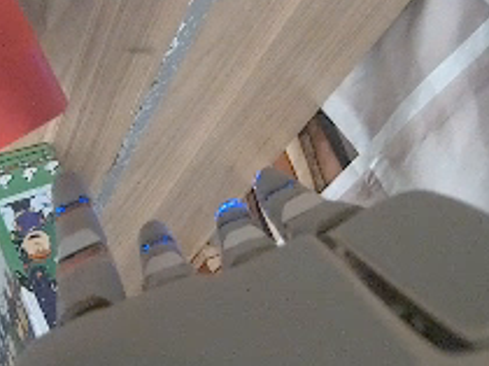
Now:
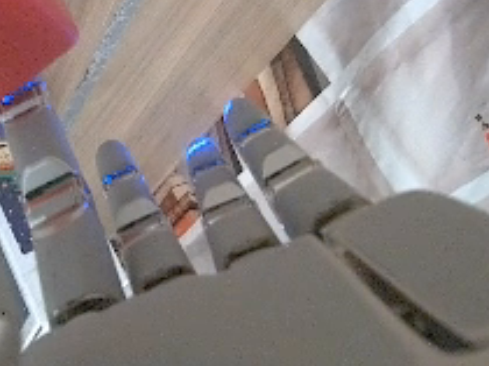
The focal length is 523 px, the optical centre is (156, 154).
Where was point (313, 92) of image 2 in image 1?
[341, 162]
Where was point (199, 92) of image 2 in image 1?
[227, 166]
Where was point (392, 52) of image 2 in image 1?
[418, 122]
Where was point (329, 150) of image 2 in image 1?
hidden
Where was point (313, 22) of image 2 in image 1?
[336, 96]
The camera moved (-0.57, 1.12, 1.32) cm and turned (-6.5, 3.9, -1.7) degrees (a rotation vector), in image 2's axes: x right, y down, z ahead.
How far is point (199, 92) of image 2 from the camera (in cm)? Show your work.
Match in image 1: (227, 166)
Lens distortion: small, but non-square pixels can throw off triangulation
Depth ≈ 54.7 cm
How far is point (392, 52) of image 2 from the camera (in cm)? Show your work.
Match in image 1: (418, 122)
Lens distortion: small, but non-square pixels can throw off triangulation
Depth ≈ 49.0 cm
